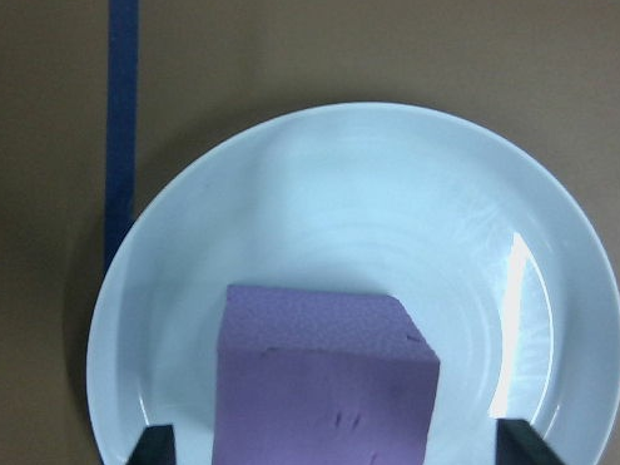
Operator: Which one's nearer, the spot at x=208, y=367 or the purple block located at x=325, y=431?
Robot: The purple block located at x=325, y=431
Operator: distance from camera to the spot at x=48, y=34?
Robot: 190mm
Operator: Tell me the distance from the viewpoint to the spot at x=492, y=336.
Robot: 220mm
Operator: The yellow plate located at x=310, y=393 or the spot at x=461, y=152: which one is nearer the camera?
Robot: Yellow plate not found
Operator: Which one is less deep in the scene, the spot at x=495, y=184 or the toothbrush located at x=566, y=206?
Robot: No toothbrush in this image
